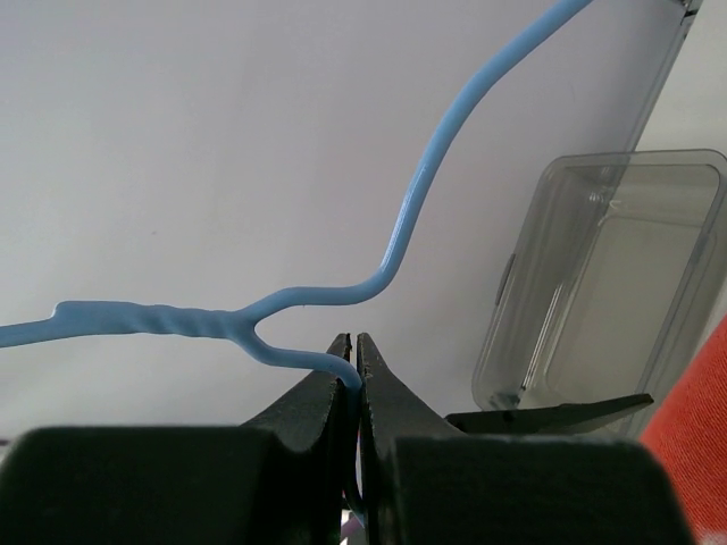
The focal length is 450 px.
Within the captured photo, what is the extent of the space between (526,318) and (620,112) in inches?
14.81

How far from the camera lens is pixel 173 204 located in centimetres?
62.0

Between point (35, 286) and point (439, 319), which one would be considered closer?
point (35, 286)

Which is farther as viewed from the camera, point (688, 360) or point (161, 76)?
point (161, 76)

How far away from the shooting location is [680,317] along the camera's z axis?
515 millimetres

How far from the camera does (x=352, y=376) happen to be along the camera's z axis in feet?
0.333

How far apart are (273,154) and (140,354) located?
14.59 inches

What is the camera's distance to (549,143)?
720mm

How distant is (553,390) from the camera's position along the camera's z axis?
2.366 ft

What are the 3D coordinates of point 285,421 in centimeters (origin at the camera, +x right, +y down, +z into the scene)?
(-1.3, 2.5, 7.5)

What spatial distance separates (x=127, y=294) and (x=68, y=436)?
690mm

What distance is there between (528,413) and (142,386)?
0.625 metres

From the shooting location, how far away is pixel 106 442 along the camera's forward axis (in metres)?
0.033

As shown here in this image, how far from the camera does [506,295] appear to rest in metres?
0.751

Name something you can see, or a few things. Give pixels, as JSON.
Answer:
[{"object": "thin light-blue clothes hanger", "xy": [420, 193]}]

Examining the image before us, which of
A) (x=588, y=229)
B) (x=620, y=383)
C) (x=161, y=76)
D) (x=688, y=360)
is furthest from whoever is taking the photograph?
(x=588, y=229)

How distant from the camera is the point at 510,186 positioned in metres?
0.728

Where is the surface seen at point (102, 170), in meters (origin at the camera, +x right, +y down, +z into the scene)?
(-0.346, -0.140, 0.586)
